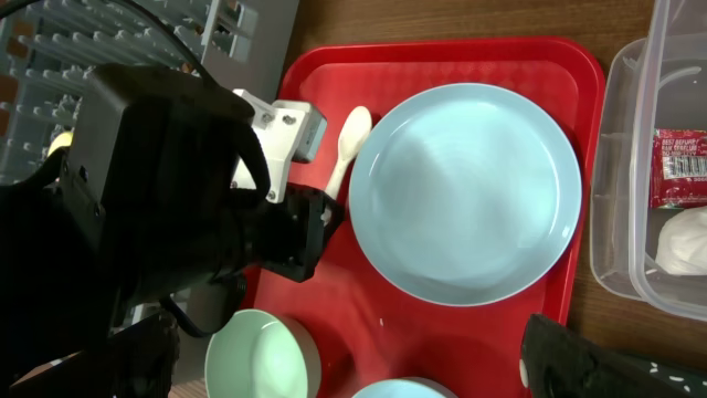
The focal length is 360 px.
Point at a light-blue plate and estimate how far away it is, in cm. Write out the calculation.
Location: (465, 195)
Edge pixels: (350, 195), (580, 195)
Apparent span = 580 - 350 = 230 px
Actual span ~ 18.4 cm
Distance = focal length * actual span / apparent span = 360 * 18.4 / 230 = 28.8 cm
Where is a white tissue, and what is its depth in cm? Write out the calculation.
Location: (681, 259)
Edge pixels: (681, 212), (681, 274)
Apparent span = 274 - 212 = 62 px
Actual span ~ 3.8 cm
Distance = focal length * actual span / apparent span = 360 * 3.8 / 62 = 22.1 cm
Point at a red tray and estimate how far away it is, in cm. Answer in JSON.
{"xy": [387, 335], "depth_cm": 32.1}
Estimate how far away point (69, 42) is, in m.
0.500
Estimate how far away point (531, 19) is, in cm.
30.7
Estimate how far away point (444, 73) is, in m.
0.331
